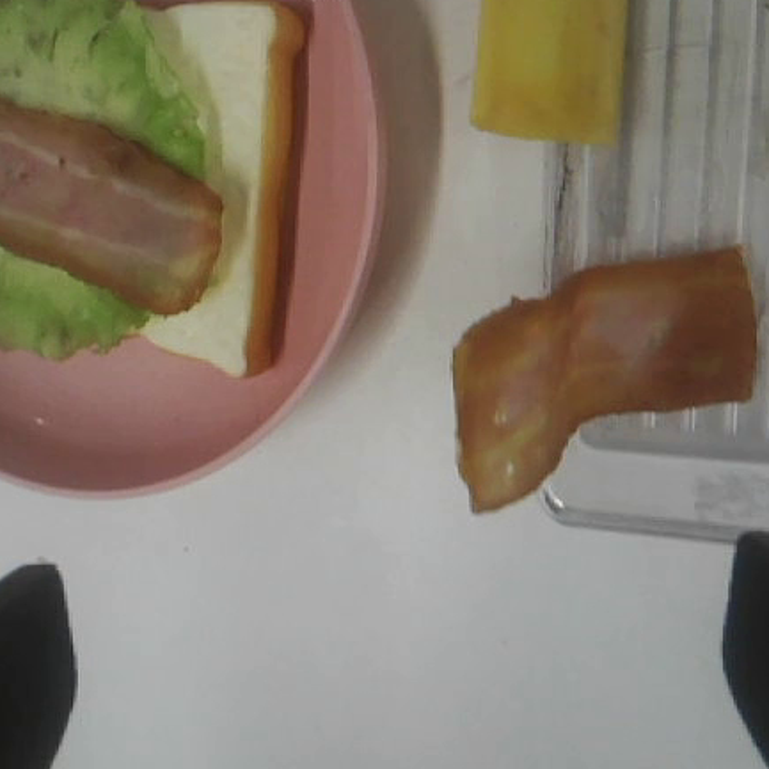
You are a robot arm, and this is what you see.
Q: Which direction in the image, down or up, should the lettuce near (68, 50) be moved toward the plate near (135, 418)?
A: down
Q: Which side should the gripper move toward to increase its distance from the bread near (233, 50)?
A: right
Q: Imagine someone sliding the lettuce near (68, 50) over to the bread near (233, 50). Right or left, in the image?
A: right
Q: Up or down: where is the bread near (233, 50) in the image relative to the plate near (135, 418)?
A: up
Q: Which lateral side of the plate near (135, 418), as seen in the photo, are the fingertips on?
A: right
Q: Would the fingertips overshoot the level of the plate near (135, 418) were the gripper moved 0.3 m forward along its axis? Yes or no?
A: yes
